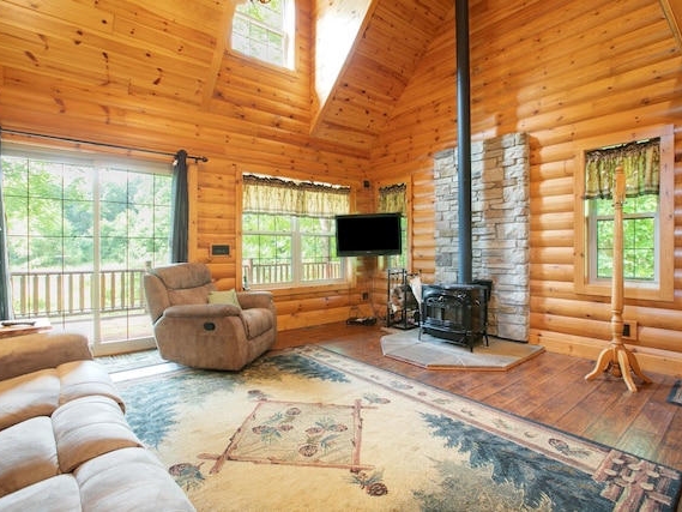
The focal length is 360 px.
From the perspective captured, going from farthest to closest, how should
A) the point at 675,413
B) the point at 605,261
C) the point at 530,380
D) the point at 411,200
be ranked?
the point at 411,200 → the point at 605,261 → the point at 530,380 → the point at 675,413

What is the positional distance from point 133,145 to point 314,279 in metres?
2.96

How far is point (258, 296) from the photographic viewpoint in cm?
410

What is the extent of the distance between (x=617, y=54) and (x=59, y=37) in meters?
5.28

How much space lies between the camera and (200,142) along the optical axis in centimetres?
447

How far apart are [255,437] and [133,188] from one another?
10.6 feet

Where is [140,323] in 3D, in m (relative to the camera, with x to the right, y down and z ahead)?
(-2.32, 0.78, 4.23)

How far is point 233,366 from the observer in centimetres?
329

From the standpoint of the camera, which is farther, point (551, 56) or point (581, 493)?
point (551, 56)

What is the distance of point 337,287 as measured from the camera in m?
5.74

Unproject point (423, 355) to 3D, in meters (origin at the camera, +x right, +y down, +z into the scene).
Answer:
(0.85, 1.02, 3.66)

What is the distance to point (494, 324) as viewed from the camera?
425 cm

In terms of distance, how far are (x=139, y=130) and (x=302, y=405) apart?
3483mm

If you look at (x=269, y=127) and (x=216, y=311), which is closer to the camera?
(x=216, y=311)

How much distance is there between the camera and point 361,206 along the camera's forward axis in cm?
605

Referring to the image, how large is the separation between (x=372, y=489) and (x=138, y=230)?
374cm

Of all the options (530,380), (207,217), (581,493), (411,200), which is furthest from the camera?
(411,200)

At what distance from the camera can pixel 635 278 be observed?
3434 millimetres

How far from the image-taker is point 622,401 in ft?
8.55

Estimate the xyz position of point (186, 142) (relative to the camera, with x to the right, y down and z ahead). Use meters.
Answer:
(-1.85, -1.37, 4.36)

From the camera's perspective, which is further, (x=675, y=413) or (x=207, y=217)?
(x=207, y=217)

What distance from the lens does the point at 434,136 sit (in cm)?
508

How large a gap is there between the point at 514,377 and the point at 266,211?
361 centimetres
